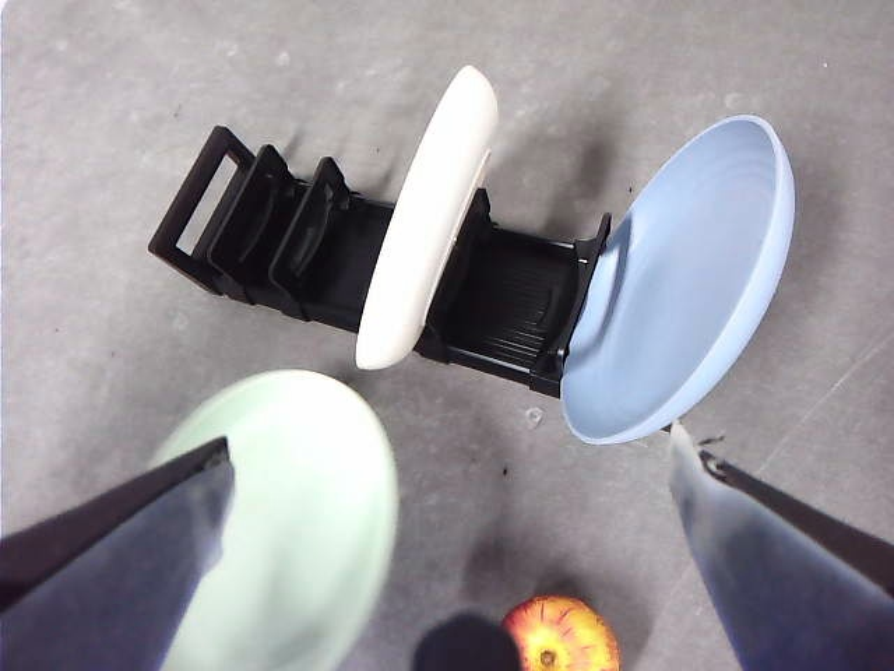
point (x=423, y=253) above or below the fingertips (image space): Above
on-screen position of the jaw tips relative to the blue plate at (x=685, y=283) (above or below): Below
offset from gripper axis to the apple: Right 2 inches, then down 8 inches
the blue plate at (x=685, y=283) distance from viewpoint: 15 inches
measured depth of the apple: 13 inches
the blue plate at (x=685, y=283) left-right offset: Right 5 inches
